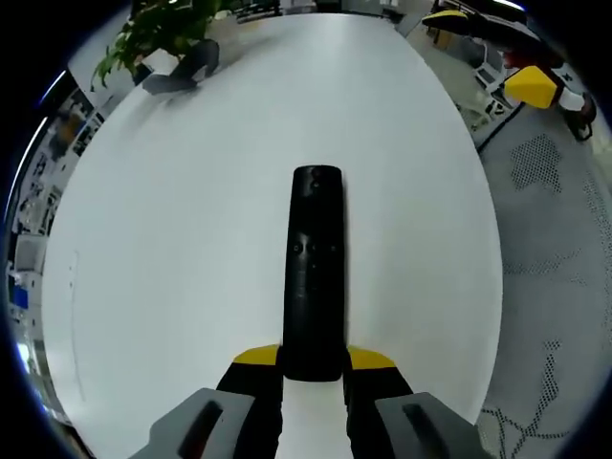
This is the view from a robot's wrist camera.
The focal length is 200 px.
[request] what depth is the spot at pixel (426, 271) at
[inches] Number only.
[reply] 5.3
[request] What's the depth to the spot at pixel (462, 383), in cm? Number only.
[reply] 10.5
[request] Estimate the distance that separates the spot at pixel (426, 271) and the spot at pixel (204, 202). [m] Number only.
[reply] 0.196
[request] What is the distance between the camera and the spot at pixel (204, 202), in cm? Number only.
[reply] 16.1
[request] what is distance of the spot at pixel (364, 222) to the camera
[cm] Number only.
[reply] 14.9
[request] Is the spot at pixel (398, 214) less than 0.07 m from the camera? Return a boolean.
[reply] False
